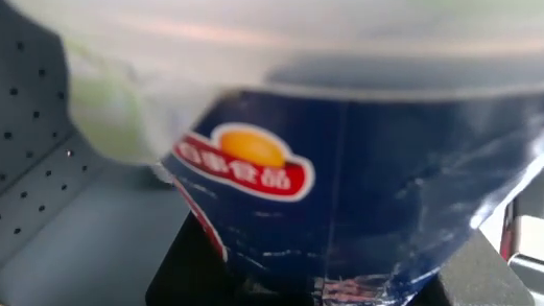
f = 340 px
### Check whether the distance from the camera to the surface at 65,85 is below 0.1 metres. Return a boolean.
False

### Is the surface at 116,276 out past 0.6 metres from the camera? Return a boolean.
False

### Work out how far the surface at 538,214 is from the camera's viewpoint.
The surface at 538,214 appears at a camera distance of 0.384 metres.

